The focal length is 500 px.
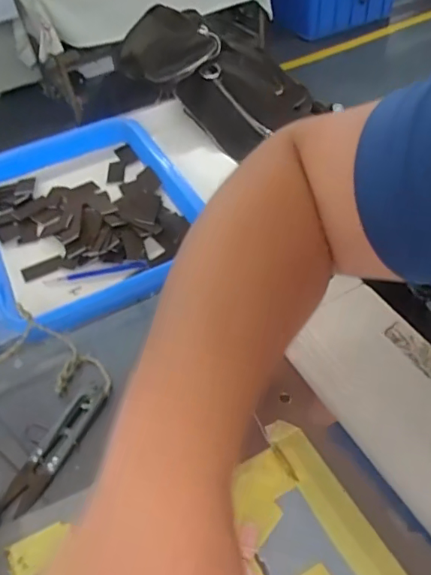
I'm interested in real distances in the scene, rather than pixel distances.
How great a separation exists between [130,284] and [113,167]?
0.215 meters

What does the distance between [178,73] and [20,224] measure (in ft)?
0.962

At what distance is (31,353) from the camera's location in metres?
0.416

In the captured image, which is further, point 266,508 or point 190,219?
point 190,219

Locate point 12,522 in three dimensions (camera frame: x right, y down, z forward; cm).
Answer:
(-13.2, 15.3, 32.4)

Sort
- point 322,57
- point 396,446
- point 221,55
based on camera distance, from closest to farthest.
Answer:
point 396,446 → point 221,55 → point 322,57

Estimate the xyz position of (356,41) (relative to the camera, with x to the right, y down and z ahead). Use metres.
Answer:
(0.726, -1.266, 2.599)

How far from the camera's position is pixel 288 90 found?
30.83 inches

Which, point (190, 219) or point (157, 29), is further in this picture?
point (157, 29)

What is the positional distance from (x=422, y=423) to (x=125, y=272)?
29.3 centimetres

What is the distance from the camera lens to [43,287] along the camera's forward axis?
484 mm

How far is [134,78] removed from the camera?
0.714 meters

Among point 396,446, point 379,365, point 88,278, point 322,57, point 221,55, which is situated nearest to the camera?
point 396,446

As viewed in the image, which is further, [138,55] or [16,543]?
[138,55]

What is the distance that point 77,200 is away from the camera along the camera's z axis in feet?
1.873

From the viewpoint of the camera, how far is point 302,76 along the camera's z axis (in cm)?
266.3

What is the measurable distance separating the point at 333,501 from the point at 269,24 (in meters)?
2.460

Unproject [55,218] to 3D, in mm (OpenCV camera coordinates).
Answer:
(-175, -75, 553)

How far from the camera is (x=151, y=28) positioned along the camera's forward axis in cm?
68.6

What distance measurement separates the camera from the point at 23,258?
1.686ft

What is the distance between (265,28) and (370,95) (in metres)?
0.662

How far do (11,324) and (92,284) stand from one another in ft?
0.281

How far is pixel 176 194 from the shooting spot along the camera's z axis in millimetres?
537
